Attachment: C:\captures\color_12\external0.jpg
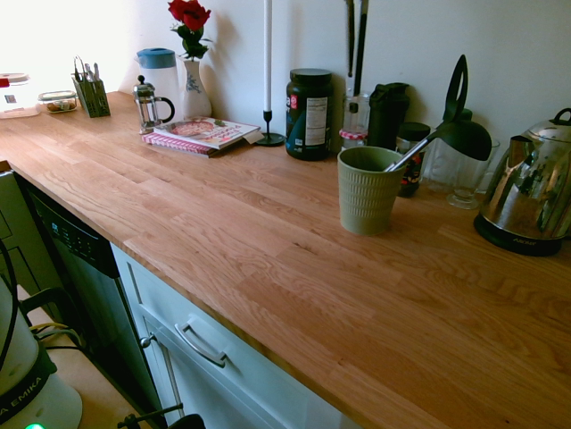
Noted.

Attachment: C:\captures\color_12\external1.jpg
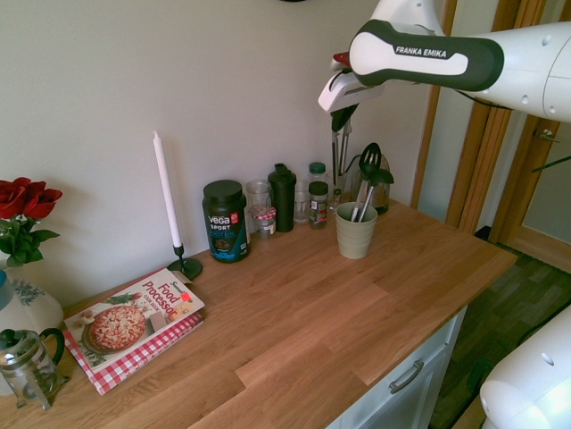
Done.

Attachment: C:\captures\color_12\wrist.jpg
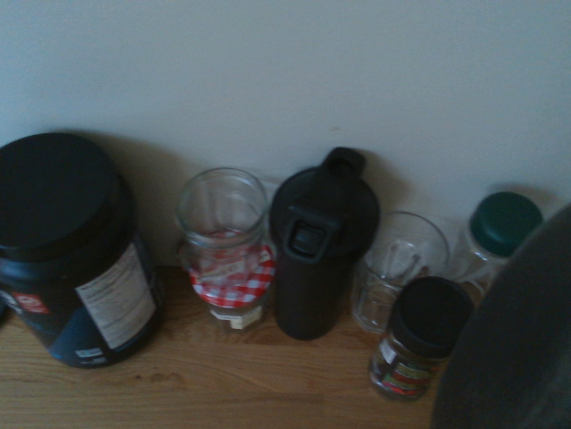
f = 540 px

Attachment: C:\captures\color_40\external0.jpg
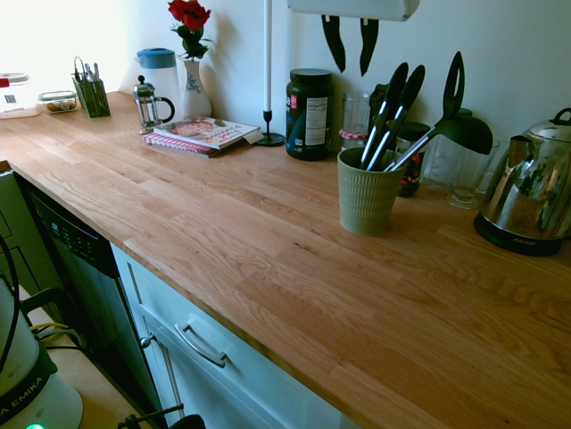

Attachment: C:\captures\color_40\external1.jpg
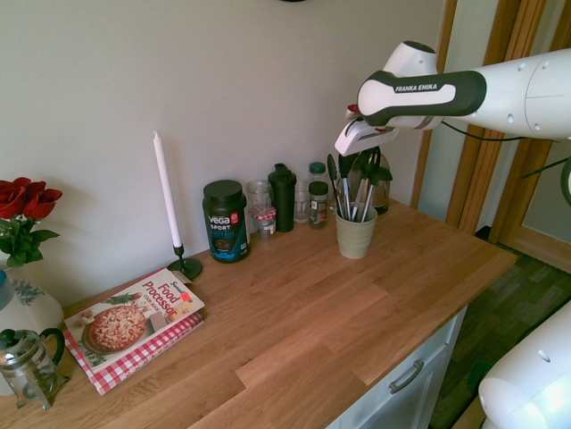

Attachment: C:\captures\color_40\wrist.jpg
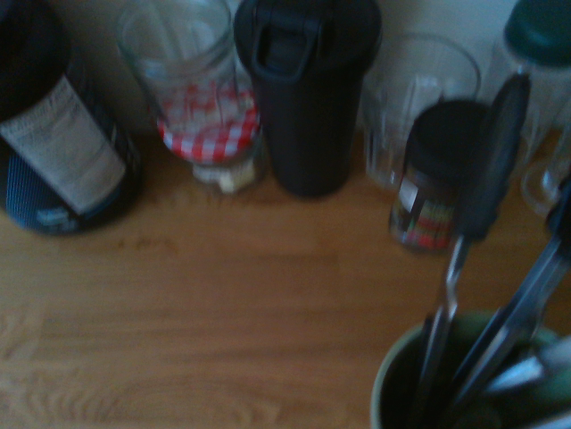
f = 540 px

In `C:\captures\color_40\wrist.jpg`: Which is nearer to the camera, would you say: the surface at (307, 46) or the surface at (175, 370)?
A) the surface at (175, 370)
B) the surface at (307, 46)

B

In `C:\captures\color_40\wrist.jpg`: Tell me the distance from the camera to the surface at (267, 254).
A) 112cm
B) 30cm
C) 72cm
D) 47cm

D

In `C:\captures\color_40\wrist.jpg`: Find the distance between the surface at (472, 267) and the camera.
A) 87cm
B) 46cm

B

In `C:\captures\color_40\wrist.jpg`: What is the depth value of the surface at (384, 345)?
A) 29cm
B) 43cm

B

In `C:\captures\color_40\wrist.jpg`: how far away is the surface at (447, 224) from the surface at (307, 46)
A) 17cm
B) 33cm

A

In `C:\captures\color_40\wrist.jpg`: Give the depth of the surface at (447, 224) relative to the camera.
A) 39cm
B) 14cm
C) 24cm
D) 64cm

A

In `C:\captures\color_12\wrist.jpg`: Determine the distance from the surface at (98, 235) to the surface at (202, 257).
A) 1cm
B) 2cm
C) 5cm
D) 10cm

D

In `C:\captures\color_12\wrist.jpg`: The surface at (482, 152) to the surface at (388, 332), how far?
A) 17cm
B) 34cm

A

